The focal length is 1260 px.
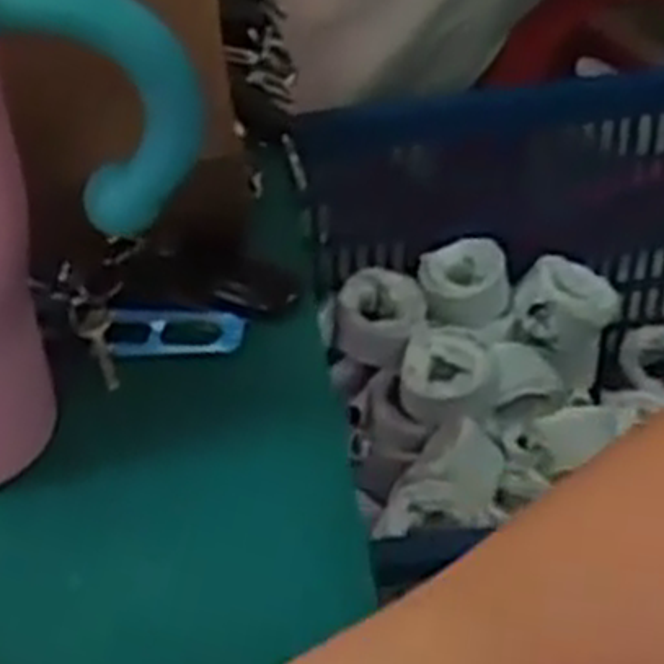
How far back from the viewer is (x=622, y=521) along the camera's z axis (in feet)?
1.145

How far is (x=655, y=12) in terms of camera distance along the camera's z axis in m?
1.605

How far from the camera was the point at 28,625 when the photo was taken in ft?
1.504

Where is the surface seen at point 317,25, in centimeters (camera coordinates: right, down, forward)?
(-1.3, -29.1, 118.1)

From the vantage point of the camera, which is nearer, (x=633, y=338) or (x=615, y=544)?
(x=615, y=544)

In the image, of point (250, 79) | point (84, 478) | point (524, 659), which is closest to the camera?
point (524, 659)

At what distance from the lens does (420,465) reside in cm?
115.7

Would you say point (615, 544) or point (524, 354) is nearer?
point (615, 544)

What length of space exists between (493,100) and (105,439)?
0.747m

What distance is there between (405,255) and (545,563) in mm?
955

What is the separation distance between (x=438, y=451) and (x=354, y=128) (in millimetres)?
308

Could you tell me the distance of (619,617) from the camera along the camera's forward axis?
339 millimetres

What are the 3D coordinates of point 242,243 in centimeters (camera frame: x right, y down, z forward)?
(-4.3, -4.2, 60.4)

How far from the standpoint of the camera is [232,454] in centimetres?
52.1

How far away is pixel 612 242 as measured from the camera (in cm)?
144.0

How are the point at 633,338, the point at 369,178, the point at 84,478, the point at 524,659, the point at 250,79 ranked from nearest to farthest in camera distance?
the point at 524,659 → the point at 84,478 → the point at 250,79 → the point at 369,178 → the point at 633,338

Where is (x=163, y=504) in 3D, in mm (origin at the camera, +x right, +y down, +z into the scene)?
(-66, 67, 499)

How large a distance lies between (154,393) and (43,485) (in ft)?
0.212

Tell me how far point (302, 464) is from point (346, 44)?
75.8cm

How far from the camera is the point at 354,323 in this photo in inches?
47.81

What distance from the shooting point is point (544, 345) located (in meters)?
1.250

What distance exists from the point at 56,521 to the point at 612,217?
101.6cm
